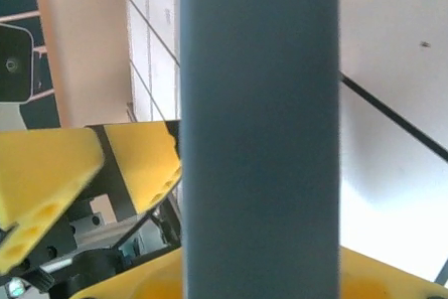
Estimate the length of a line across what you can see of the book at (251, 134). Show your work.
Actual span ≈ 1.9 cm
Endpoints: (181, 135), (338, 134)
Span in pixels = sqrt((338 - 181)^2 + (135 - 134)^2) = 157 px
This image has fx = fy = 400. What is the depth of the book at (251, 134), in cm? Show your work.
Distance from the camera = focal length * actual span / span in pixels = 400 * 1.9 / 157 = 4.8 cm
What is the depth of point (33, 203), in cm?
13.4
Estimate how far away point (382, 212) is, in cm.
17.1
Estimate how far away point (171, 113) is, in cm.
44.3
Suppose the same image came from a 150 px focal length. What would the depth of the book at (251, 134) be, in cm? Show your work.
Distance from the camera = focal length * actual span / span in pixels = 150 * 1.9 / 157 = 1.8 cm
